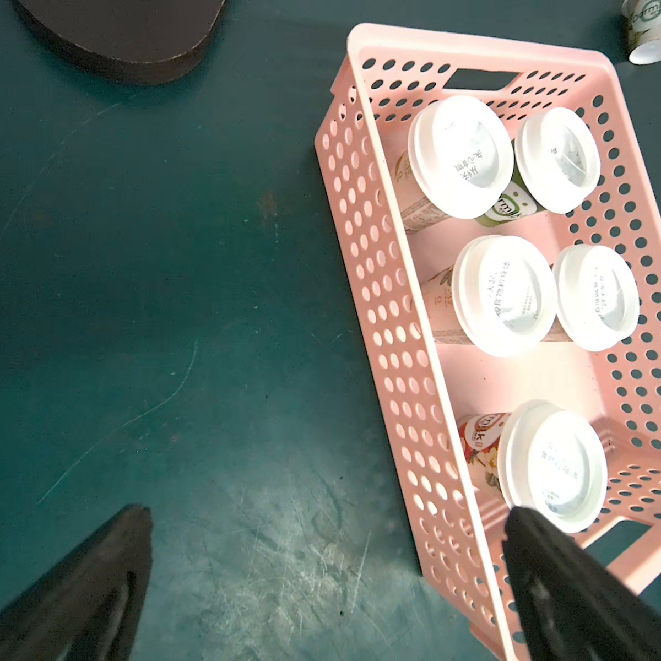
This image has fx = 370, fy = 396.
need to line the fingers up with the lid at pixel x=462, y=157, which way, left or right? right
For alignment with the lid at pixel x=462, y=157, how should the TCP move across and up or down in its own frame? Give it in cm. right 8.3 / up 6.9
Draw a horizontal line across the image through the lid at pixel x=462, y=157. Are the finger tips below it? yes
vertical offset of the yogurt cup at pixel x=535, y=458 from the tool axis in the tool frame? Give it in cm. down 7.2
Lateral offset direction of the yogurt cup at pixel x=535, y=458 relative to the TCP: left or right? right
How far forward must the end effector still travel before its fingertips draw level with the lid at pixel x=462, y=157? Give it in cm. 18.6
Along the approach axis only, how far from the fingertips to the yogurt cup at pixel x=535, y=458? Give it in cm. 9.1
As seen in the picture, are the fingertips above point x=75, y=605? yes
